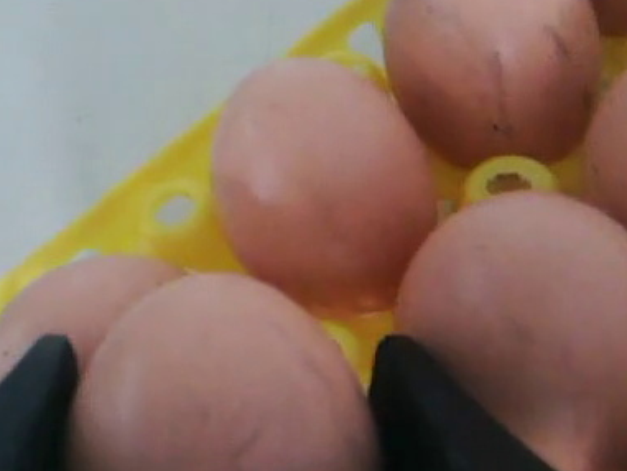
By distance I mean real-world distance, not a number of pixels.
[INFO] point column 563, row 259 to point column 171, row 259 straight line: 8.1 cm.
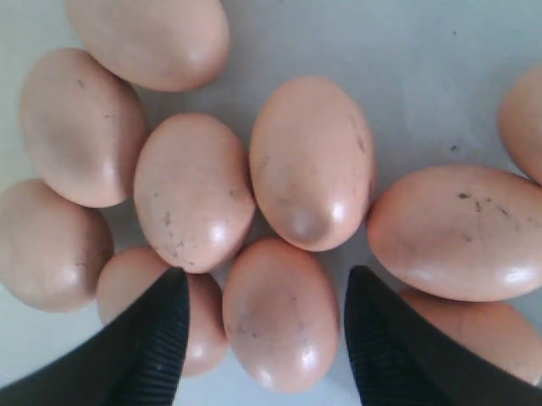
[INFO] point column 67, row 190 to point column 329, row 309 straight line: 9.9 cm.
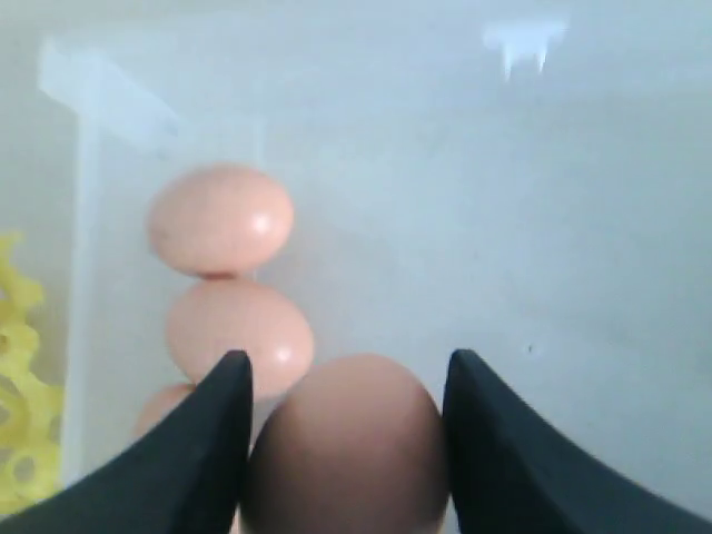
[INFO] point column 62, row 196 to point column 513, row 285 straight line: 23.2 cm.
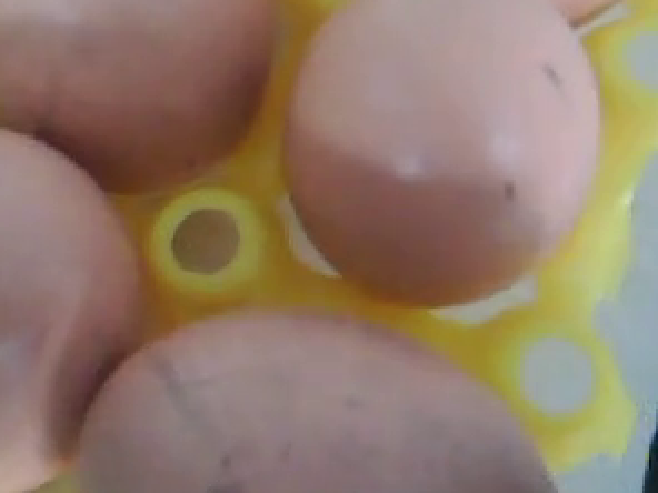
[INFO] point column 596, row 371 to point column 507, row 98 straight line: 3.9 cm.
